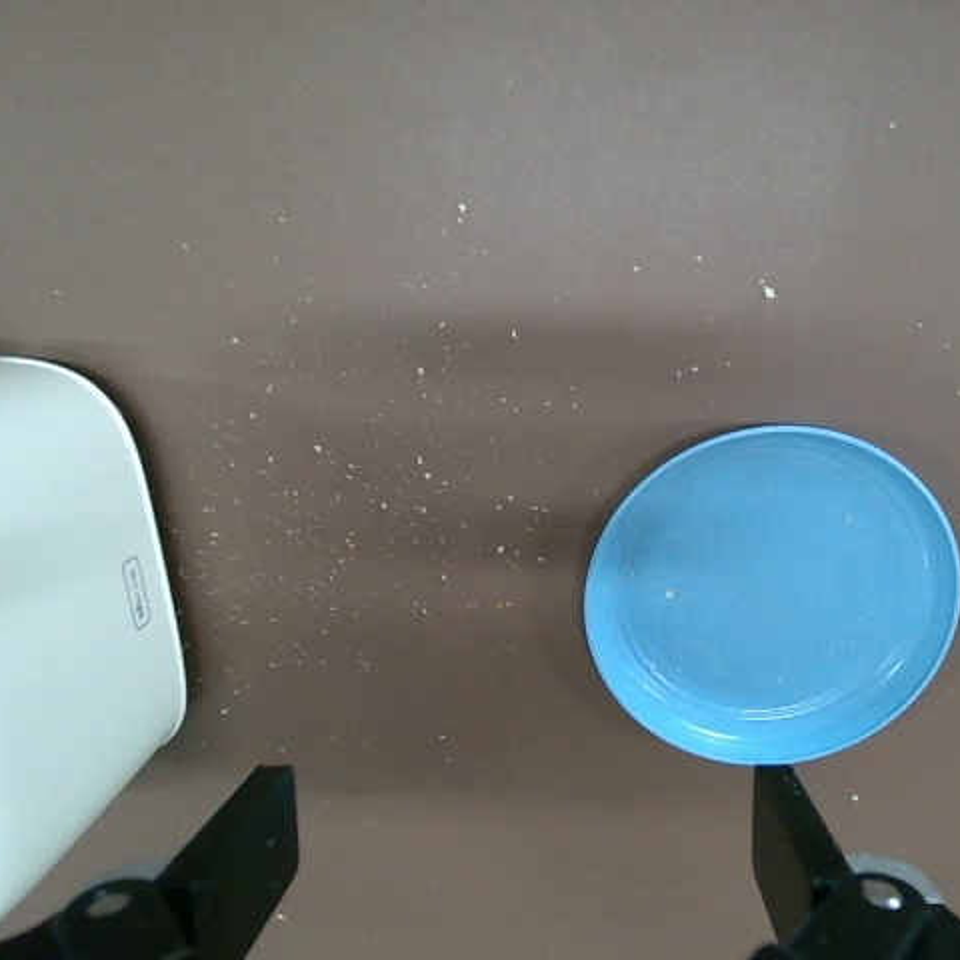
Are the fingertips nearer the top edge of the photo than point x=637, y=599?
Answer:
no
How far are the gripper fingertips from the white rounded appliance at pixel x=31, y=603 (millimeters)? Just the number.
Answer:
263
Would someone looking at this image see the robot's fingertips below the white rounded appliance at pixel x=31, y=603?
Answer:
yes
